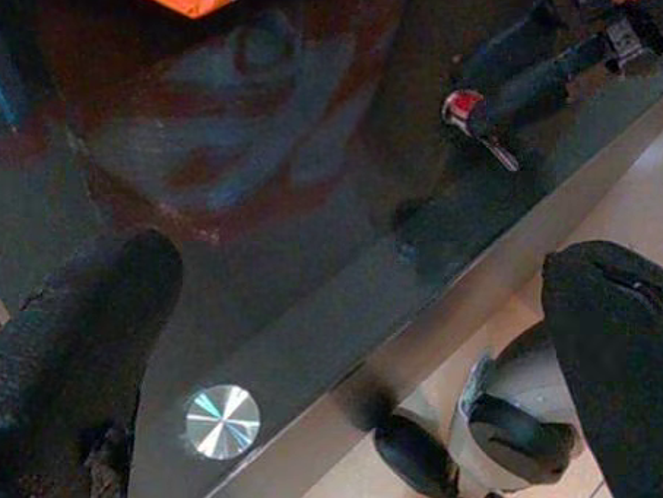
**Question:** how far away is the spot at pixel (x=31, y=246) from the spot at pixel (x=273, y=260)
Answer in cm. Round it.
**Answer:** roughly 11 cm

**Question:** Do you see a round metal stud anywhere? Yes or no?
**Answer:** yes

